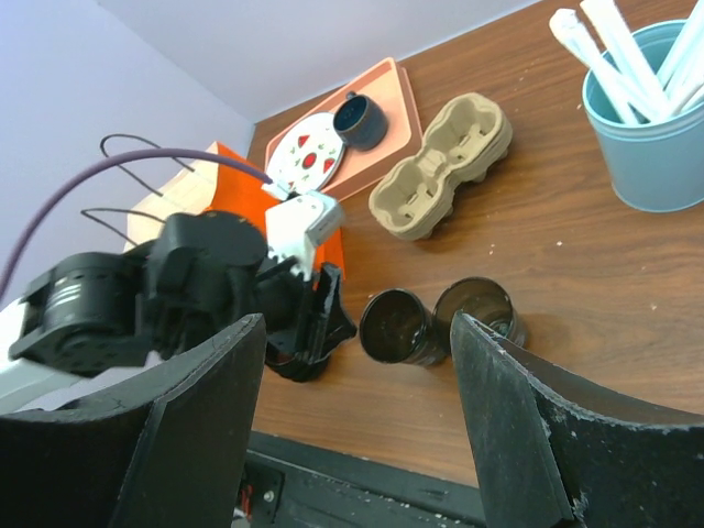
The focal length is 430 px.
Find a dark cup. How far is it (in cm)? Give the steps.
Pixel: (360, 121)
Opposite edges: (339, 108), (383, 138)
Apparent size = √((383 - 339)² + (138 - 108)²) = 53 px
Real size ≈ 9.5 cm
Distance = focal length × real size / apparent size = 430 × 9.5 / 53 = 77.1 cm
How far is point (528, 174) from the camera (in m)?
0.57
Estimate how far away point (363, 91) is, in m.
0.83
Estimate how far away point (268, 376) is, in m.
0.74
